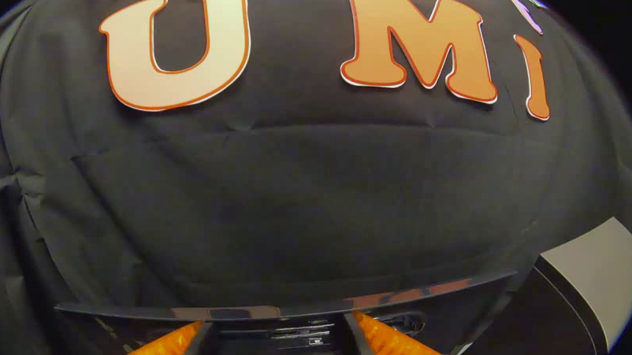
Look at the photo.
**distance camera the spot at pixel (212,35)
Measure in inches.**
roughly 14.4in

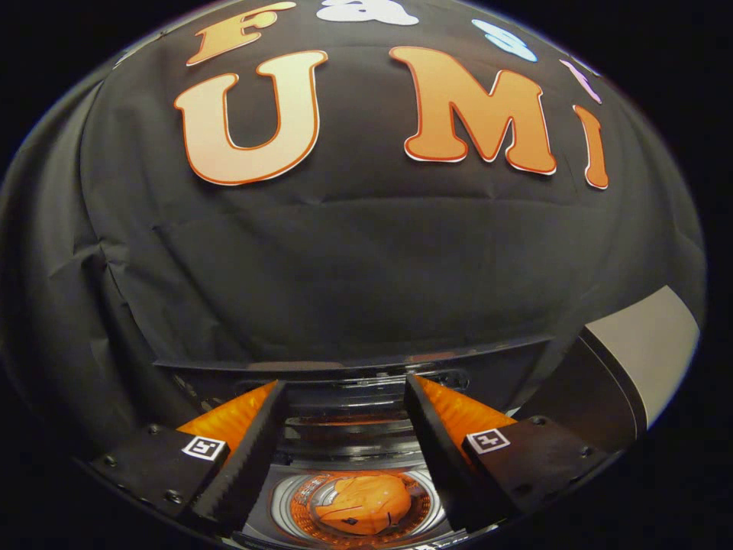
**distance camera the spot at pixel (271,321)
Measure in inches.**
roughly 22.7in

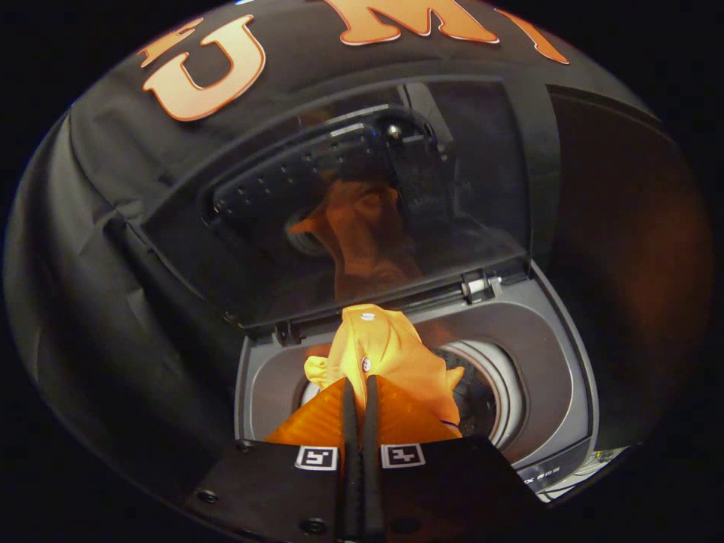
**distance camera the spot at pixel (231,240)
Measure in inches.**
roughly 8.3in

